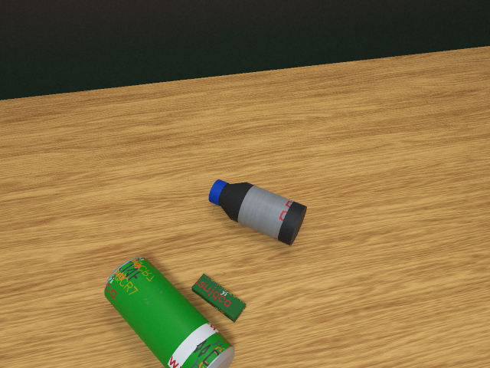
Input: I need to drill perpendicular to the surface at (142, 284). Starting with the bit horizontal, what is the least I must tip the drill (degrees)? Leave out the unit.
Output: 83
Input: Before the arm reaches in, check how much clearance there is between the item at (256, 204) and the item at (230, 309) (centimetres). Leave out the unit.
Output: 7
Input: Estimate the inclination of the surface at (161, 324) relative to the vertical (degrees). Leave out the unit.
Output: 72
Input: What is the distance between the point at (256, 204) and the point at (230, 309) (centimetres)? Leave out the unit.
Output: 11
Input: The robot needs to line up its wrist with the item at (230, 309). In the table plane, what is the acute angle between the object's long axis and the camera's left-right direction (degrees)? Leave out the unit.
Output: 36
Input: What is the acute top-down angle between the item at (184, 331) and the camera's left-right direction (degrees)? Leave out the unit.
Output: 43
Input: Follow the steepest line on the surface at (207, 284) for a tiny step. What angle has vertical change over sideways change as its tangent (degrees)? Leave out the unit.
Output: 0
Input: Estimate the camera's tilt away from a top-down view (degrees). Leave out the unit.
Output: 40
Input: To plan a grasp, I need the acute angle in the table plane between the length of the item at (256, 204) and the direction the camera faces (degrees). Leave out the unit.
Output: 64
